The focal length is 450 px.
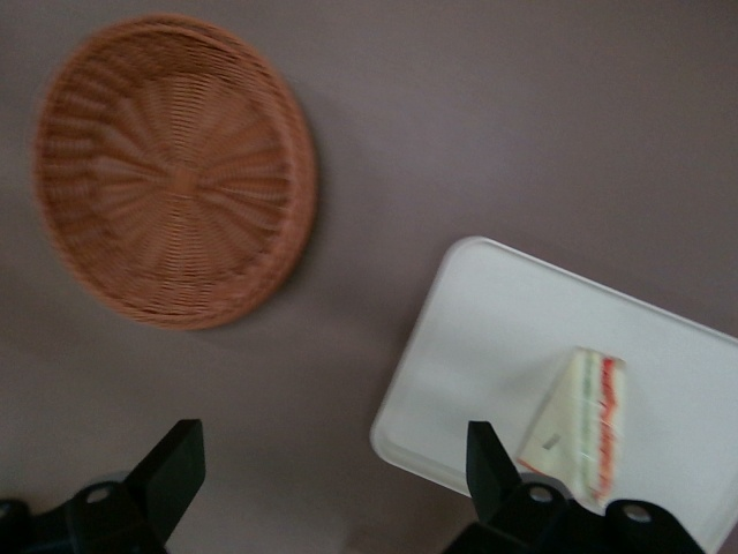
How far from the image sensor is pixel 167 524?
0.395 ft

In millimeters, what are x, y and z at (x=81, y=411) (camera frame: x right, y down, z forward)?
(-355, 156, 542)

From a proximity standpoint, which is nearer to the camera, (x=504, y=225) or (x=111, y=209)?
(x=504, y=225)

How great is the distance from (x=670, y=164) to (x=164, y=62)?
498mm

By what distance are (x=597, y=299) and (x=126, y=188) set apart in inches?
19.88

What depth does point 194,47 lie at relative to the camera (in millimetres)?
415

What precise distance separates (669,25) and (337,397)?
0.483m

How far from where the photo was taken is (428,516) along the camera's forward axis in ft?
1.666

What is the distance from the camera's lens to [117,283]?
46.9cm

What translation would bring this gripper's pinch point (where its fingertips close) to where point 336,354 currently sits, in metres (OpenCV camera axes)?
(-0.027, 0.026, 0.327)

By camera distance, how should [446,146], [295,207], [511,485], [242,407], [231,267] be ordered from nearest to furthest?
[511,485], [295,207], [446,146], [231,267], [242,407]

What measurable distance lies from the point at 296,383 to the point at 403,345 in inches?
5.03

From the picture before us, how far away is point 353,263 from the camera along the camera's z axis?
1.546 feet

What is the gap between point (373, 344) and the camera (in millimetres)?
483

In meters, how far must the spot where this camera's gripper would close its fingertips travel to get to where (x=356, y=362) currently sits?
0.327

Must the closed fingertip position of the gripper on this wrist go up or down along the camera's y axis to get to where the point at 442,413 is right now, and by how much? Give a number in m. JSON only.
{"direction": "down", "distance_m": 0.089}

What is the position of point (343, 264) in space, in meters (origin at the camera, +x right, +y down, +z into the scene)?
(-0.031, -0.019, 0.473)

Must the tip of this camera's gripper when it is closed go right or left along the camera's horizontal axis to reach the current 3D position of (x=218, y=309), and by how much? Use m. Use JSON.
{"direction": "left", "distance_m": 0.141}

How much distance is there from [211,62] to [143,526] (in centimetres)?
44.2

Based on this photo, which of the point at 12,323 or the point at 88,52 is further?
the point at 12,323

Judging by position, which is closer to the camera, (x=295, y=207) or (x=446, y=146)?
(x=295, y=207)

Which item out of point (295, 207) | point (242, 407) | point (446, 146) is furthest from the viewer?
point (242, 407)

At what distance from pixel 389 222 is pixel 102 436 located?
1.433 ft

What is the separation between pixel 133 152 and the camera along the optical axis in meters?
0.470

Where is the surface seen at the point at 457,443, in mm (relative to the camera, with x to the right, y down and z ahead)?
(93, 176, 488)

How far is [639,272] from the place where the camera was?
17.29 inches

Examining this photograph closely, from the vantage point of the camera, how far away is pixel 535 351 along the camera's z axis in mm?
462
